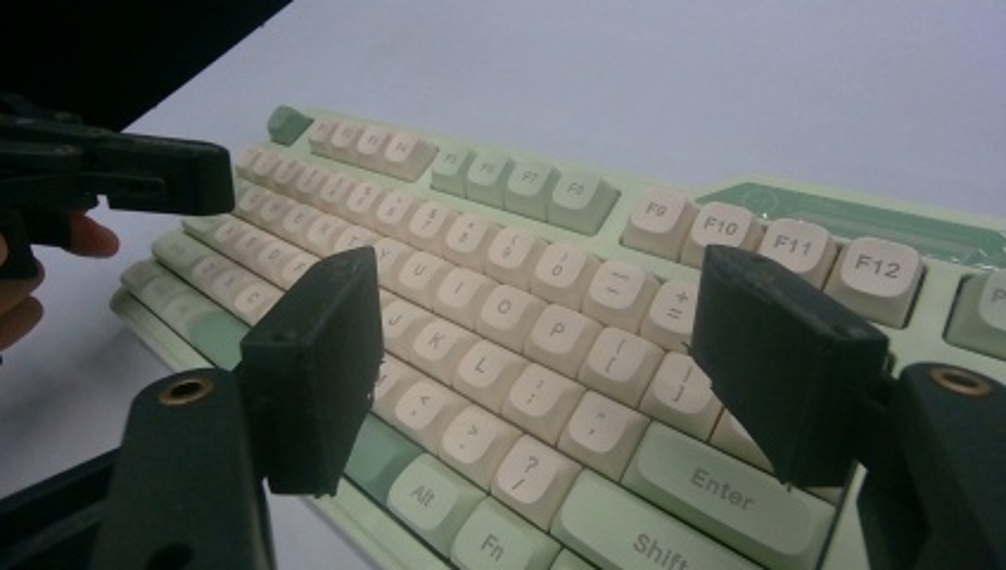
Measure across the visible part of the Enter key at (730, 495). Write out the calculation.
Real span ≈ 1.6 cm
Edges: (712, 535), (744, 467)
Span in pixels = √((744 - 712)² + (535 - 467)²) = 75 px
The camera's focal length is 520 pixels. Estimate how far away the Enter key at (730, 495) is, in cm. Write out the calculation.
Distance = focal length × real span / span in pixels = 520 × 1.6 / 75 = 11.1 cm
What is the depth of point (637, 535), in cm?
11.2
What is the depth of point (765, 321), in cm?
7.8
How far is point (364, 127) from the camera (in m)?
0.234
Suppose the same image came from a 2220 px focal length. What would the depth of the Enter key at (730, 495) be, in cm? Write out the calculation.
Distance = focal length × real span / span in pixels = 2220 × 1.6 / 75 = 47.4 cm
